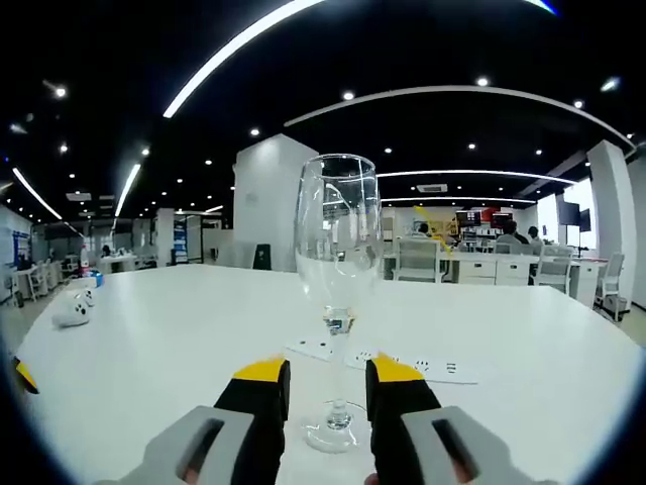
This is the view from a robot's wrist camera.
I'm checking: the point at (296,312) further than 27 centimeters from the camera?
yes
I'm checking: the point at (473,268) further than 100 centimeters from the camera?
yes
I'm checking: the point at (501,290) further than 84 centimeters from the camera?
no
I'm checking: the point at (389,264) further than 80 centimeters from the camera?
yes
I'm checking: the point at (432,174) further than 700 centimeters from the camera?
no
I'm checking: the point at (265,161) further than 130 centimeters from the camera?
yes
